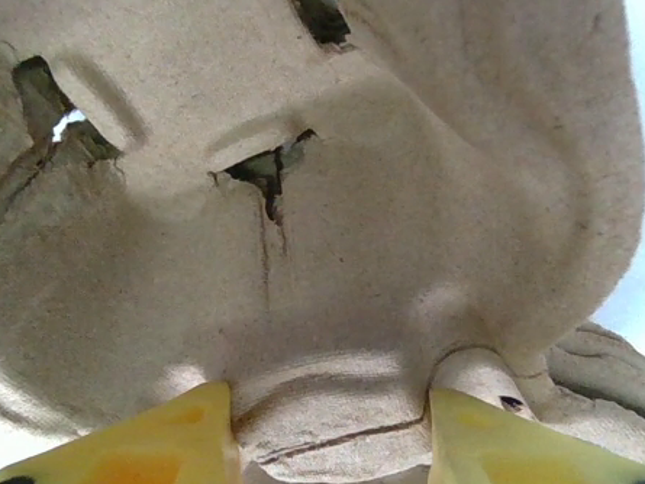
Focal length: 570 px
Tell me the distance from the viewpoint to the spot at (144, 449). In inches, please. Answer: 2.9 inches
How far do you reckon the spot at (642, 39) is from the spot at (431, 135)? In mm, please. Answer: 59 millimeters
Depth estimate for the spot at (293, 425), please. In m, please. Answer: 0.084 meters
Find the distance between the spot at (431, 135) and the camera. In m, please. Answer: 0.088 meters
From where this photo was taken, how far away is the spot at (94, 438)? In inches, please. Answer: 2.9 inches
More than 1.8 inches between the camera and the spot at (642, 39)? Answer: Yep
